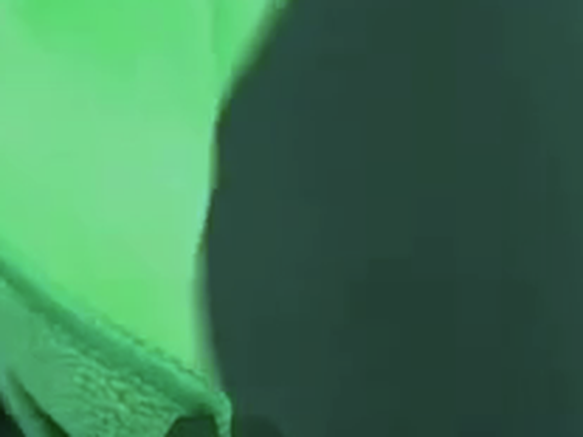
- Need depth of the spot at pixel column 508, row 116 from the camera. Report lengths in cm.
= 46.8
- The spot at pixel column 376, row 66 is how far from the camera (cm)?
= 44.4
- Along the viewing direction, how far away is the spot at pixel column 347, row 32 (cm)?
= 44.4
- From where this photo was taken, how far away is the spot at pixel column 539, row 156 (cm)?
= 46.7
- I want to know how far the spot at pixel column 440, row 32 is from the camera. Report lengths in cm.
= 46.8
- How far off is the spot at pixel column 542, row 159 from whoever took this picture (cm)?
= 46.8
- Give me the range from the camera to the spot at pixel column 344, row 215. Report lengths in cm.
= 41.0
